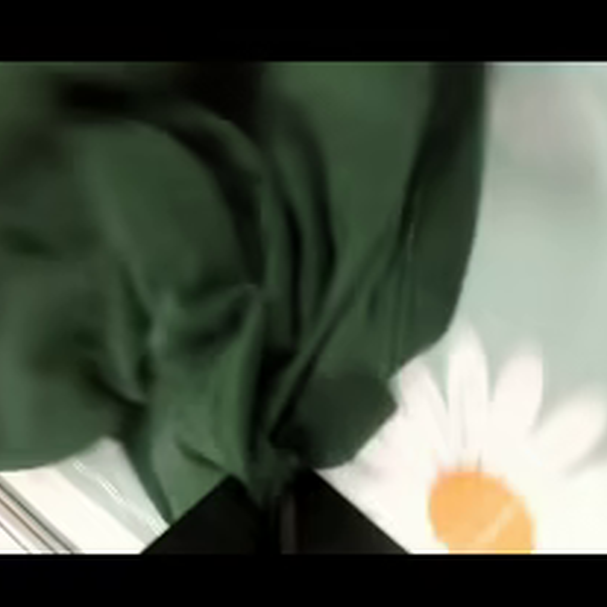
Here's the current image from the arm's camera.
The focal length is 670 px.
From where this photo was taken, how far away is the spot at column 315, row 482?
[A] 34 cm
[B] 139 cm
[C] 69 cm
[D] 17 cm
D

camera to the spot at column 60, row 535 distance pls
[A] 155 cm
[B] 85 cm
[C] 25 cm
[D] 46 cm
D

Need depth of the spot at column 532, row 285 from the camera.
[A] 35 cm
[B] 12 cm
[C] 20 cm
C

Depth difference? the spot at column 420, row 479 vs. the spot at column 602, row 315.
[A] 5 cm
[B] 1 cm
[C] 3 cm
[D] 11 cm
A

